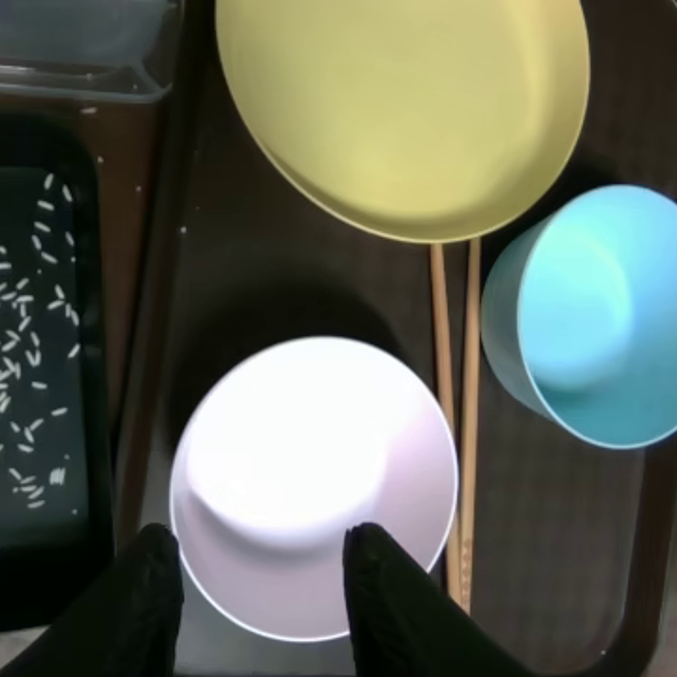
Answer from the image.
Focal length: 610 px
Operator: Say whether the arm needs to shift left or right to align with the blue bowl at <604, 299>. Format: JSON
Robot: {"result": "right"}
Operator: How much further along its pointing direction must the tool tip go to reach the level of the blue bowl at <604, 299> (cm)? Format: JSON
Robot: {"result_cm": 22.8}
